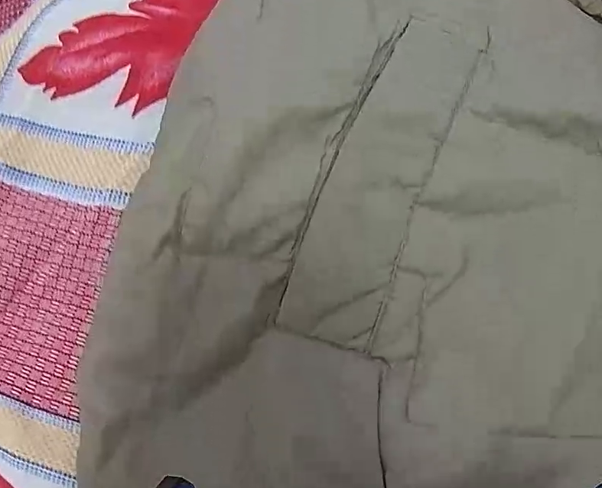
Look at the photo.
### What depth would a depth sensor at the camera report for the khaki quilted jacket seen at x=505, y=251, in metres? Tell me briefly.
Roughly 0.176 m.

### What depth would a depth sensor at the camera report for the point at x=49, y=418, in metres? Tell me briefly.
Roughly 0.174 m.

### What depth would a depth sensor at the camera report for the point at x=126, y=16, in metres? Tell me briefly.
Roughly 0.220 m.

